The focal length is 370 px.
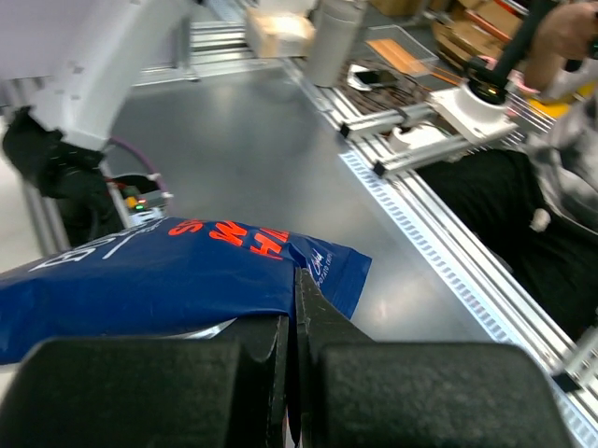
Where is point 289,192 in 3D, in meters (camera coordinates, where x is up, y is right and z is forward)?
(0.057, -0.018, 0.599)

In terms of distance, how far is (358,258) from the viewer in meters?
0.198

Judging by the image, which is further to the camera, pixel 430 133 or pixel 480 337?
pixel 430 133

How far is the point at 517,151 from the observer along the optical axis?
2.893 feet

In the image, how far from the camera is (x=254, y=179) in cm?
59.9

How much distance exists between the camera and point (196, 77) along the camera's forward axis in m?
0.718

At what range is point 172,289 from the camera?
10.3 cm

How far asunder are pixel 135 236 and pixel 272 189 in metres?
0.457

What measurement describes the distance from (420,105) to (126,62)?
64.0cm

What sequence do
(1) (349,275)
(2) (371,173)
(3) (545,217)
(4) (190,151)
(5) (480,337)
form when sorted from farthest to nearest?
(3) (545,217)
(2) (371,173)
(4) (190,151)
(5) (480,337)
(1) (349,275)

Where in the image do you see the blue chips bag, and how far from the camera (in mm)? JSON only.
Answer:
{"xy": [177, 275], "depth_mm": 108}

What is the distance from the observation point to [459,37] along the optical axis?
9.345 feet

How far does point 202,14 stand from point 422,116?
0.575m

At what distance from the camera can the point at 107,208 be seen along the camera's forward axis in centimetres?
46.0

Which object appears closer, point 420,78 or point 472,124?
point 472,124

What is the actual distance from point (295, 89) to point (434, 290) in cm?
50.1

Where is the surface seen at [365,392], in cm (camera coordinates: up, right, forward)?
(-1.4, 0.6, 3.1)

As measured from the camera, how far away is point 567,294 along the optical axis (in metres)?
0.690
